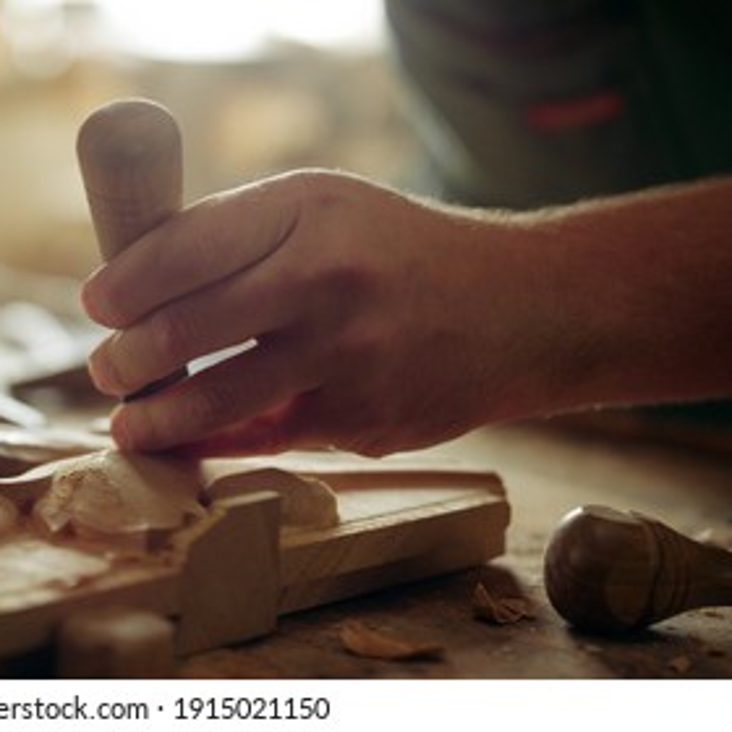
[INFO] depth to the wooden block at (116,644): 563 millimeters
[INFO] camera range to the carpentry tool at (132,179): 630 millimeters
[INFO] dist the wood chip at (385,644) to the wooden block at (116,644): 98 millimeters
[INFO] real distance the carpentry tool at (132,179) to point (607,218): 177 millimeters
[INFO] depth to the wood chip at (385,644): 616 millimeters
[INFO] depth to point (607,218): 699 millimeters
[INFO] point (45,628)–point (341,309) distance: 155 millimeters
